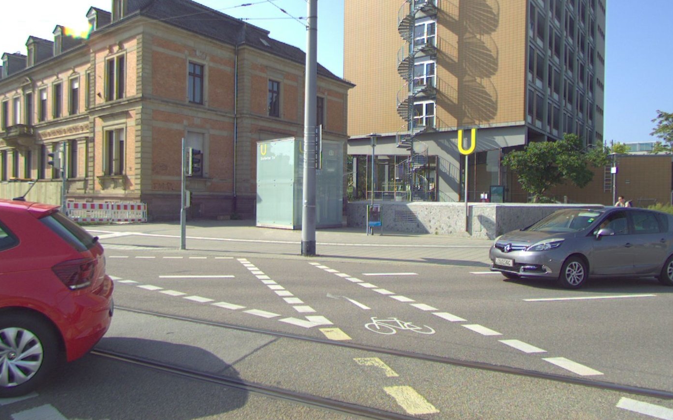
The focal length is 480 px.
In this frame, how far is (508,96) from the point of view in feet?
137

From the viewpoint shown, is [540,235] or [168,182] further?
[168,182]

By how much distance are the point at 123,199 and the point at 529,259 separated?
22655 millimetres

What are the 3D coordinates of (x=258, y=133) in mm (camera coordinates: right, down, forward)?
(-5158, -4861, 31486)

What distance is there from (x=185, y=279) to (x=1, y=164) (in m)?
40.7

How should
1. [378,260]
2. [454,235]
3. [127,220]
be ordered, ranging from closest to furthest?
[378,260]
[454,235]
[127,220]

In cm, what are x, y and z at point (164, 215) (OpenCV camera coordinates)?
(-967, 30, 2630)

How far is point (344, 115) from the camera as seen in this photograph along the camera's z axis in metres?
40.8

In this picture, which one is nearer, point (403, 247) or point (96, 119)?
point (403, 247)

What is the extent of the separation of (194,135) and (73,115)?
33.3 ft

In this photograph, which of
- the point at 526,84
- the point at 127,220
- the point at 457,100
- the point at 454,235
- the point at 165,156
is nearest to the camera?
the point at 454,235

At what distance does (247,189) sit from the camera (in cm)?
3061

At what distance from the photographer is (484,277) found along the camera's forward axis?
11.1 metres

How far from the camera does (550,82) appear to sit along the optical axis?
47.0 meters

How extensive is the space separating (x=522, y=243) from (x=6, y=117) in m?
43.2

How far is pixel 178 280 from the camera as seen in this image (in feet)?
28.6

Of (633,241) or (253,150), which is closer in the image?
(633,241)

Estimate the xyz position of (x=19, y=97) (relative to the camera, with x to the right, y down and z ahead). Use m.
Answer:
(-25.97, -8.85, 36.83)

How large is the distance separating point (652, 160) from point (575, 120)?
62.1 feet

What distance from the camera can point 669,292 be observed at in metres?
9.59

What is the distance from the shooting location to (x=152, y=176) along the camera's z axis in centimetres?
2576

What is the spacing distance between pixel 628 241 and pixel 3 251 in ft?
35.5

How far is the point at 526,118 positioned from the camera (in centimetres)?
4112
